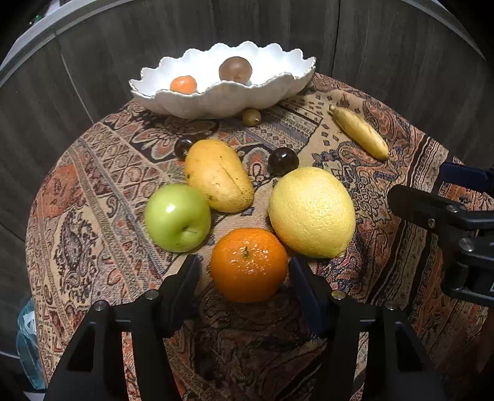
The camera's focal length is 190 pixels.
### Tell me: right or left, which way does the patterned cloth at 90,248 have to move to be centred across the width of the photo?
right

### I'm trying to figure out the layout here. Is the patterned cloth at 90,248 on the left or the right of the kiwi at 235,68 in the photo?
left

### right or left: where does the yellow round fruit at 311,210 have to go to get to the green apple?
left

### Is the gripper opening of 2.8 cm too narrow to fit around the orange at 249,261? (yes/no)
yes

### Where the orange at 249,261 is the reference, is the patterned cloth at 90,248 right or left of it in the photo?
left

